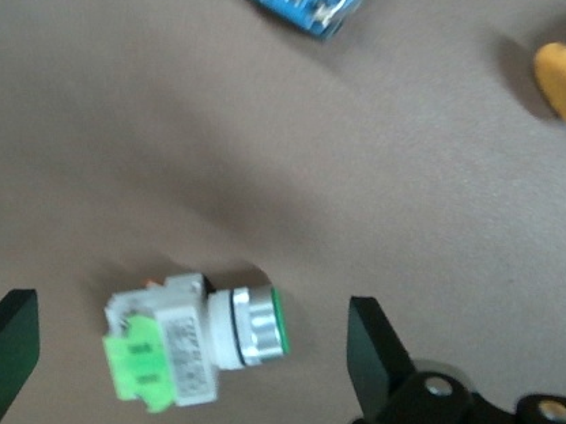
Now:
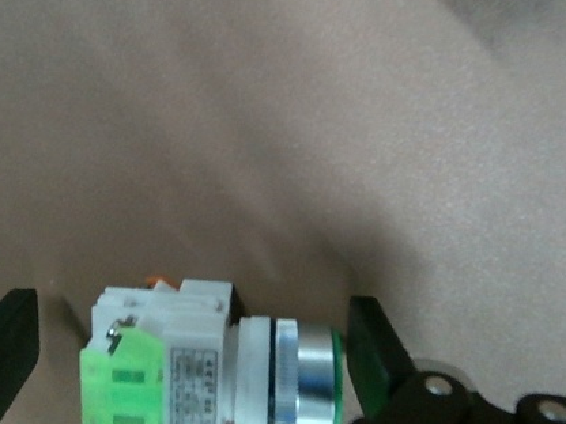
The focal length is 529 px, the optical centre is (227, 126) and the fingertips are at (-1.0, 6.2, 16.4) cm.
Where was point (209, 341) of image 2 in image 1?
[187, 312]
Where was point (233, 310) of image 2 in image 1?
[204, 291]
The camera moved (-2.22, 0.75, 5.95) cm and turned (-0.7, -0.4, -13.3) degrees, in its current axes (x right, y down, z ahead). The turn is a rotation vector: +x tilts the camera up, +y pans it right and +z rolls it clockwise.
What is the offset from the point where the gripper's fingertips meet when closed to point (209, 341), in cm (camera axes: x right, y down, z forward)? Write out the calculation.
In image 1: (187, 312)
Lens distortion: small
Corrected for the turn = (187, 312) rotated by (0.7, 0.4, 13.3) degrees = (150, 291)
Disparity in x = 150 − 209 = -59 px
Pixels from centre = 150 − 227 = -77 px
Depth = (focal length × move right − pixels from centre × move ahead) / disparity = (529 × (-2.22) − (-77) × 5.95) / (-59) = (-1174.38 − (-458.15)) / (-59) = -716.23 / (-59) = 12.1 cm
Right of the camera = (x − centre x) × depth / focal length = (209 − 227) × 12.1 / 529 = -0.4 cm
Down from the camera = (y − centre y) × depth / focal length = (341 − 126) × 12.1 / 529 = 4.9 cm
From the fingertips = (right, down, depth) − fingertips = (-0.4, 4.9, 12.1) − (-1.0, 6.2, 16.4) = (0.6, -1.3, -4.3) cm
Between the fingers? maybe
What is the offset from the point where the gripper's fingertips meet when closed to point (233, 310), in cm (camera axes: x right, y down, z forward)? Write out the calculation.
In image 1: (204, 291)
Lens distortion: small
Corrected for the turn = (204, 291) rotated by (0.7, 0.4, 13.3) degrees = (171, 275)
Disparity in x = 171 − 233 = -62 px
Pixels from centre = 171 − 227 = -56 px
Depth = (focal length × move right − pixels from centre × move ahead) / disparity = (529 × (-2.22) − (-56) × 5.95) / (-62) = (-1174.38 − (-333.2)) / (-62) = -841.18 / (-62) = 13.6 cm
Right of the camera = (x − centre x) × depth / focal length = (233 − 227) × 13.6 / 529 = 0.2 cm
Down from the camera = (y − centre y) × depth / focal length = (310 − 126) × 13.6 / 529 = 4.7 cm
From the fingertips = (right, down, depth) − fingertips = (0.2, 4.7, 13.6) − (-1.0, 6.2, 16.4) = (1.2, -1.5, -2.8) cm
Between the fingers? maybe
